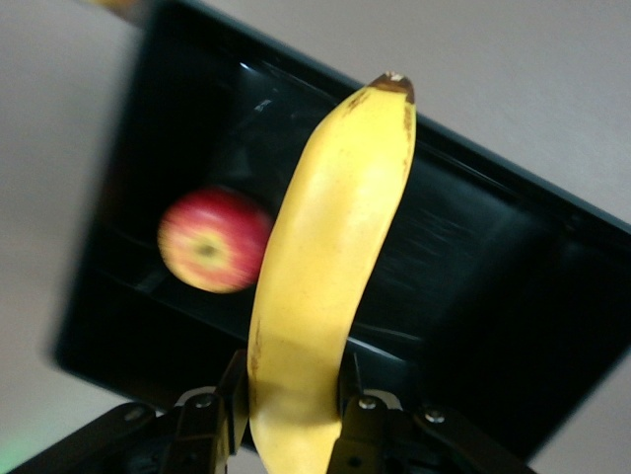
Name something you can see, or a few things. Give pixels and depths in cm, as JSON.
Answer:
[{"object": "yellow banana", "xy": [325, 248], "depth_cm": 12.1}, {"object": "apple", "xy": [212, 254], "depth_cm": 25.6}, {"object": "box", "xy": [492, 257], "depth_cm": 30.8}]

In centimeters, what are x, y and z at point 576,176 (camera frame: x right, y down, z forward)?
(19.4, -4.9, 28.5)

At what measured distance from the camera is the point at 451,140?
0.712 ft

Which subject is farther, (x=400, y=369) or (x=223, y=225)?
(x=400, y=369)

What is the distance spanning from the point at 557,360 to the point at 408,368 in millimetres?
119

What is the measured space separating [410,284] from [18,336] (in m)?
0.379

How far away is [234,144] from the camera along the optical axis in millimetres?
295

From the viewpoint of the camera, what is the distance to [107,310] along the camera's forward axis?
0.983 ft

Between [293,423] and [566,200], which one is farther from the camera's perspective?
[566,200]

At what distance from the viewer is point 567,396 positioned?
26.3cm

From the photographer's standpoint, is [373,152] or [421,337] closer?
[373,152]

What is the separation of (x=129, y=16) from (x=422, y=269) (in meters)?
0.291

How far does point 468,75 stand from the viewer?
268mm

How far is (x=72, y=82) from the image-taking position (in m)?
0.290

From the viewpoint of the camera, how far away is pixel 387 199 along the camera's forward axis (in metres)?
0.120

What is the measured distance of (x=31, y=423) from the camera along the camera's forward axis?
40.5 centimetres

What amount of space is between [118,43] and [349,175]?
0.847 ft

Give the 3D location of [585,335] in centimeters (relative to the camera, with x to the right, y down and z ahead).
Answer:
(18.8, 6.6, 26.7)
